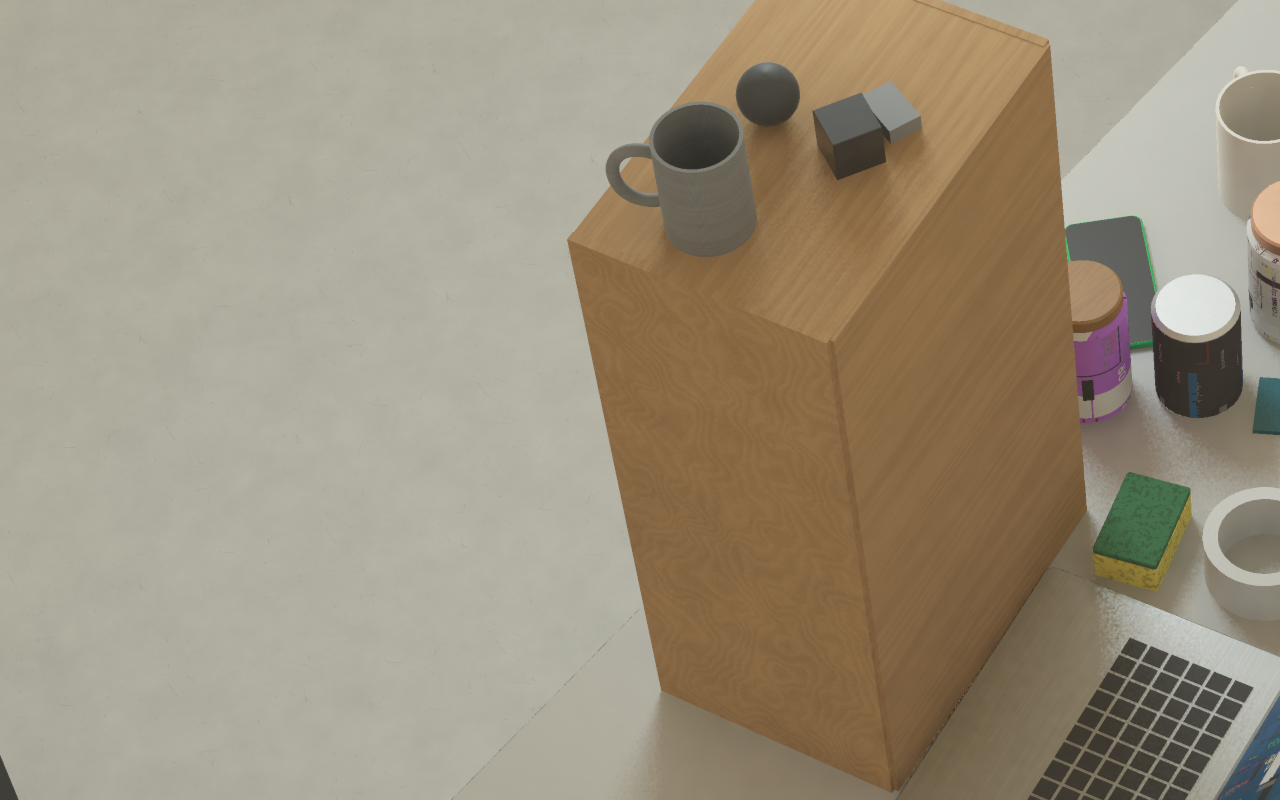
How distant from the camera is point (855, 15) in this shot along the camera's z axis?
3.427 meters

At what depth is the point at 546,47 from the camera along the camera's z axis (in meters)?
5.453

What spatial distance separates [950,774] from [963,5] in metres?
1.913

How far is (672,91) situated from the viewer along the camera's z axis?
5.384 m

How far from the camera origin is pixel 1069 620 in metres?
3.743

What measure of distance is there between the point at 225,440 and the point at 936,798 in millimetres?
1664

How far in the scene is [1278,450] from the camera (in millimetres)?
3840

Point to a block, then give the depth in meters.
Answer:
[893,112], 3.343 meters

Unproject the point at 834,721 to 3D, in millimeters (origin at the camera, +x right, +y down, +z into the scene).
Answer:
(154, 255, 3639)

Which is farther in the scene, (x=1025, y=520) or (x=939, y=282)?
(x=1025, y=520)

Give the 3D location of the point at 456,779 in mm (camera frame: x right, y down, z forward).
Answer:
(-192, 398, 4809)

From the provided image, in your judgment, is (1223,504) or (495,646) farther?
(495,646)

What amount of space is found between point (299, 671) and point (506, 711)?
23.7 cm

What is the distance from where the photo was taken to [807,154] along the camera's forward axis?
10.979 ft

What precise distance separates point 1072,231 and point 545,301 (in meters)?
1.293

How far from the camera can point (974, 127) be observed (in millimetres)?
3343

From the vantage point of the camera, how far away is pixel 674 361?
3.366m
